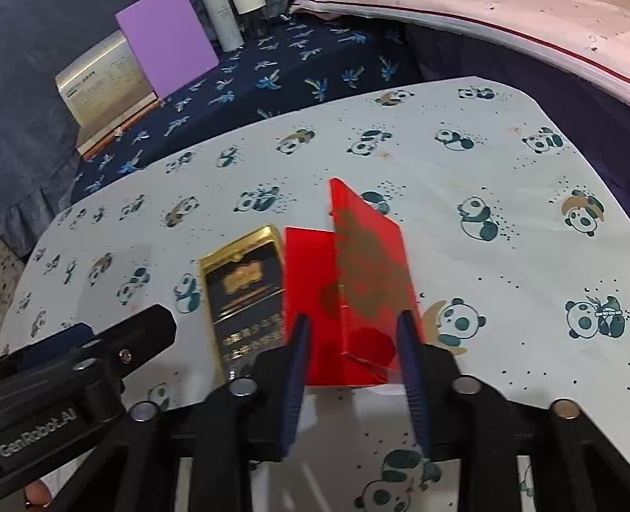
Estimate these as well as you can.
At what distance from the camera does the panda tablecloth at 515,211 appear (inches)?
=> Looks like 6.7in.
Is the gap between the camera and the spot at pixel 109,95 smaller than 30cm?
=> No.
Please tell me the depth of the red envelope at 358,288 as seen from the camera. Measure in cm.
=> 12.5cm.
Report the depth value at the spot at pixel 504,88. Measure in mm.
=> 253mm or so.
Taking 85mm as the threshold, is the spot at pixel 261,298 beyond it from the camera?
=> Yes.
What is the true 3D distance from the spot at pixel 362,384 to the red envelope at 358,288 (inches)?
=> About 1.8in.
